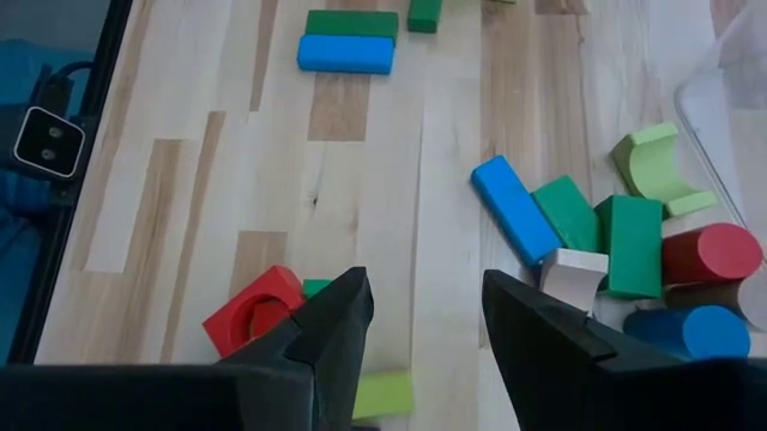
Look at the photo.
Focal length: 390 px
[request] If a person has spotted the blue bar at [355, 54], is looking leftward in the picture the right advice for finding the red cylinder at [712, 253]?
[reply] No
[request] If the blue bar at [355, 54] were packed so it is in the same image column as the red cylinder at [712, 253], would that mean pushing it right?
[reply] Yes
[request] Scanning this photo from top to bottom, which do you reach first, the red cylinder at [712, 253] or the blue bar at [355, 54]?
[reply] The blue bar
